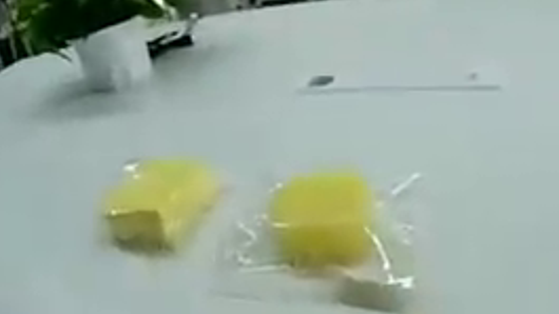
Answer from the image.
What's the actual width across the smaller yellow sample near (x=155, y=207)? My estimate is 10.7 cm.
How far does the smaller yellow sample near (x=155, y=207) sit from the potted plant near (x=89, y=3)? Estimated: 55.3 cm.
